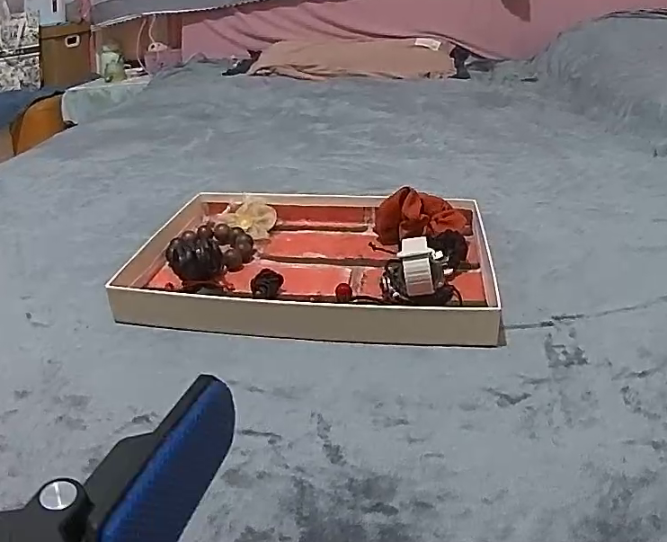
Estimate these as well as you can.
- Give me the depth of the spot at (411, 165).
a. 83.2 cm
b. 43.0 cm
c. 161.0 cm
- a.
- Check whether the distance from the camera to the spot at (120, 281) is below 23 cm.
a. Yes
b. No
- b.
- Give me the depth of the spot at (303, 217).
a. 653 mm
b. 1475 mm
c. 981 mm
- a.
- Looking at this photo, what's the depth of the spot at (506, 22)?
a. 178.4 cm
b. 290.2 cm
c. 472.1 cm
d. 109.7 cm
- a.
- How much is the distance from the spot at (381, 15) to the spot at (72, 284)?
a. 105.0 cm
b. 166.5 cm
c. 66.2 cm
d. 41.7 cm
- b.
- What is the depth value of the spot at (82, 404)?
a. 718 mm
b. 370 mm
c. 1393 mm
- b.
